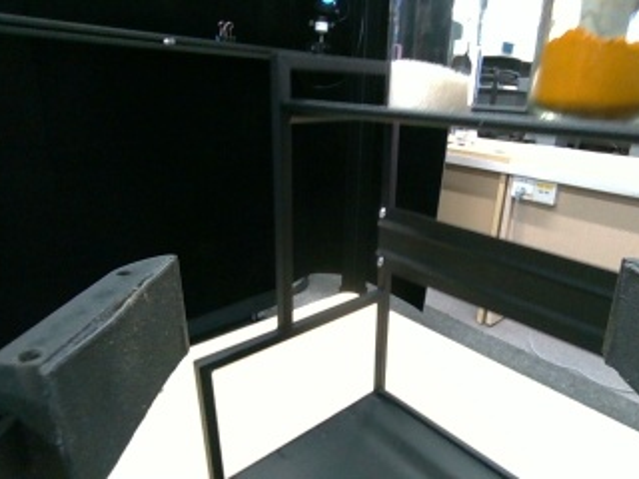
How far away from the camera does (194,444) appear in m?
0.419

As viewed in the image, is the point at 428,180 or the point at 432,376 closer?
the point at 432,376

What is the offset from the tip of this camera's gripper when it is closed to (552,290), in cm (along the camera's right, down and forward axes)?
(14.0, 2.8, 17.0)

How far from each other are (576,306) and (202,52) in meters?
1.231

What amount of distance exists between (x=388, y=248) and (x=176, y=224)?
3.429 ft

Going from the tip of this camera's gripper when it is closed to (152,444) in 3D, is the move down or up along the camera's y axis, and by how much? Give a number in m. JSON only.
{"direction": "down", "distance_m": 0.186}

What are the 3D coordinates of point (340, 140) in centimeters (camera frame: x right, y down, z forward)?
(7.5, -34.1, 149.9)

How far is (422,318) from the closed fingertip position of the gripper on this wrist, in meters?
0.587

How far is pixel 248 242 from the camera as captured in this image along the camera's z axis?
147.2cm

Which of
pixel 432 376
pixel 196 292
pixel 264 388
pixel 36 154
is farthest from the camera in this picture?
pixel 196 292

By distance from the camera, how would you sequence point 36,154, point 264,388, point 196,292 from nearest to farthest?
point 264,388, point 36,154, point 196,292

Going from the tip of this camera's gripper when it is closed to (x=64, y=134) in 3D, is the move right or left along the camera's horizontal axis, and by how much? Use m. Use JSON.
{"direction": "left", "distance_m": 0.639}

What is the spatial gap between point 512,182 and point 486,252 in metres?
1.491

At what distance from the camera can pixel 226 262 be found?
4.737 feet

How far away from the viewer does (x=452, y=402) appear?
475 millimetres

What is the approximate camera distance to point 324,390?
0.471 meters

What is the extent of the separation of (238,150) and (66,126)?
452 mm

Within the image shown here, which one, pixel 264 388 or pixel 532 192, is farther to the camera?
pixel 532 192

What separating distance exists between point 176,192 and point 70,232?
28.7 cm

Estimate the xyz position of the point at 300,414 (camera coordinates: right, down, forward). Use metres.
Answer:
(-0.018, 0.176, 0.439)

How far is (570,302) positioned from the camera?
0.274 m

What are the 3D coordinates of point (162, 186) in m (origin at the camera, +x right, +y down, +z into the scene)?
(-0.442, -0.150, 1.269)

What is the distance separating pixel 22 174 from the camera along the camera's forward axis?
1.078 meters

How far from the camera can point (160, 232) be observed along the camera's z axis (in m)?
1.299

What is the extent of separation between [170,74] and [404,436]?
1.125 m

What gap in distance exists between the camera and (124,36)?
115.5cm

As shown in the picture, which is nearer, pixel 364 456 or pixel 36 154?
pixel 364 456
